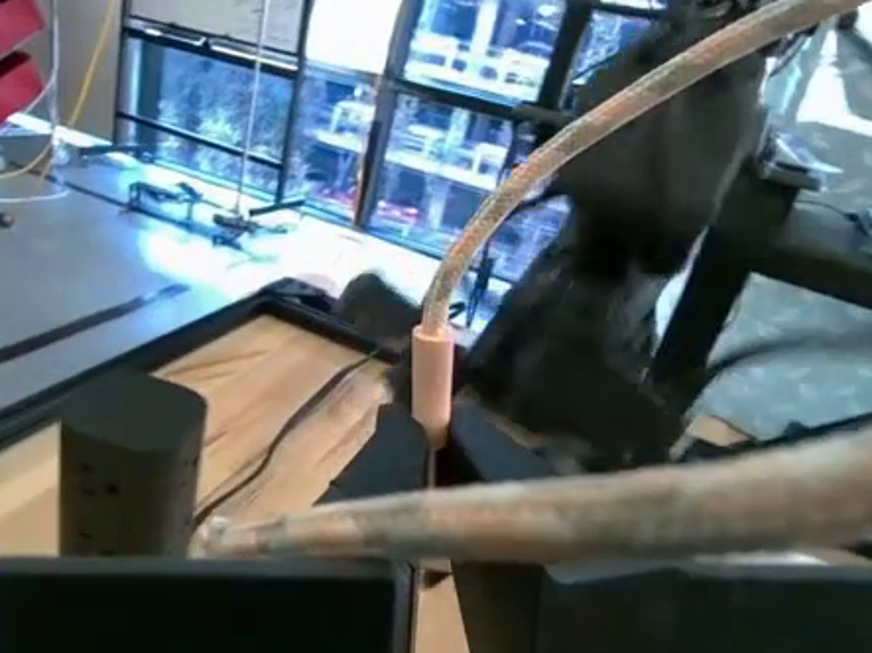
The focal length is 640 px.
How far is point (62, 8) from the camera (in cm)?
376.4
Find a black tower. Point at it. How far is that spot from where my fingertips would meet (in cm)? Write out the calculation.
Where the fingertips would meet: at (419, 446), depth: about 11.0 cm
Black tower: at (126, 474), depth: about 28.7 cm
Forward = object depth - fingertip depth = 28.7 - 11.0 = 17.7 cm
Right of the fingertips: about -11.5 cm
Down from the fingertips: about 4.4 cm
Total distance = sqrt(forward^2 + right^2 + down^2) = sqrt(17.7^2 + (-11.5)^2 + 4.4^2) = 21.6 cm
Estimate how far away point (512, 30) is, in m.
3.117
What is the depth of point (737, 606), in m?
0.035
